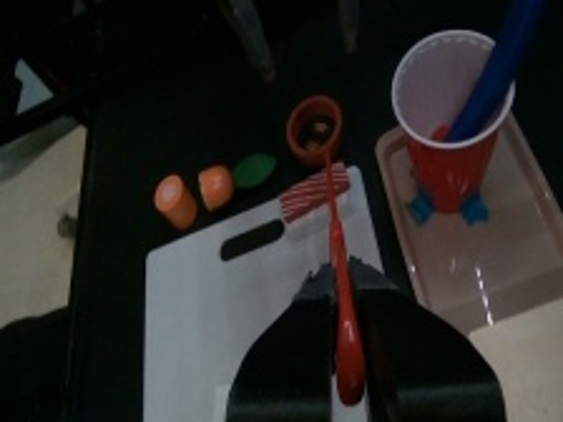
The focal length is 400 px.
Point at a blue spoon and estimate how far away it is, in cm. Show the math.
Position in the image: (521, 21)
Edges: (490, 57), (517, 70)
Size in the image = √((517 − 490)² + (70 − 57)²) = 30 px
Physical size ≈ 2.3 cm
Distance = focal length × physical size / size in the image = 400 × 2.3 / 30 = 30.7 cm
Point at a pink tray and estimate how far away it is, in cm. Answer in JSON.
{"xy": [526, 257], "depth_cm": 38.4}
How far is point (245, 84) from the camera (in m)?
0.569
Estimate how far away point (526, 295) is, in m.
0.370
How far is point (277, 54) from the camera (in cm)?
57.6
